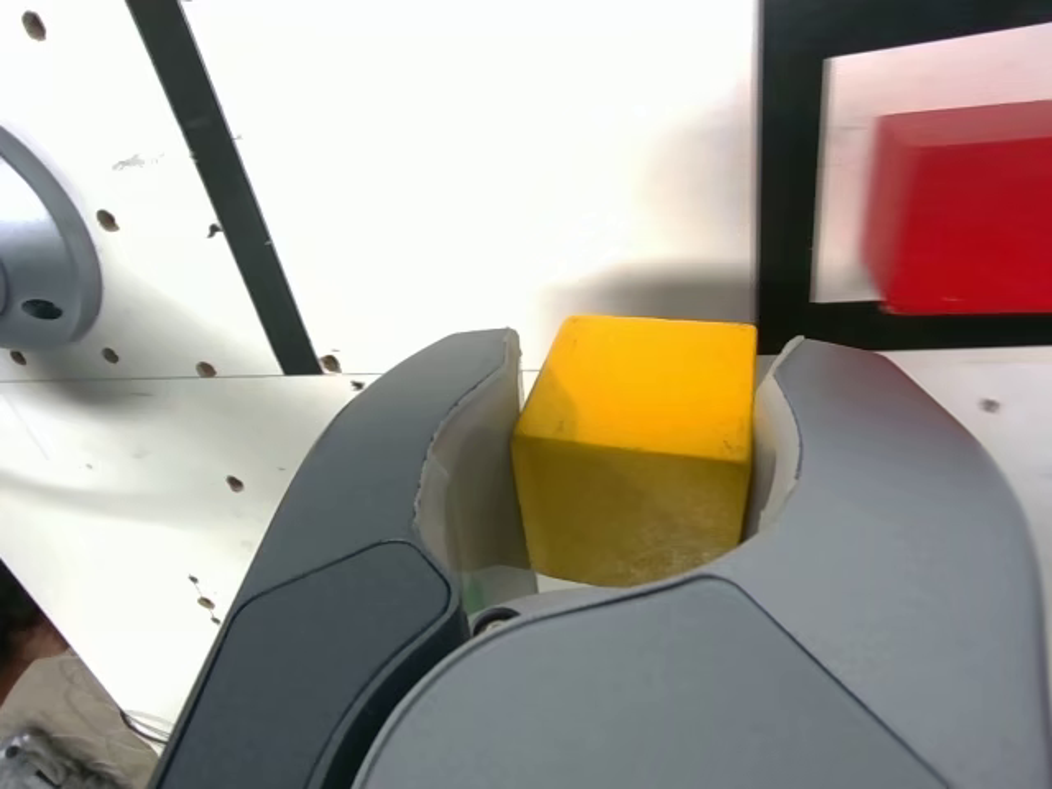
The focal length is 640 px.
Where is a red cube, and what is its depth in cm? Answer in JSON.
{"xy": [959, 212], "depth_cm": 14.4}
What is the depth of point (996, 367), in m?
0.199
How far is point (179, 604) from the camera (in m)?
0.396
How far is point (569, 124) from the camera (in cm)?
19.2
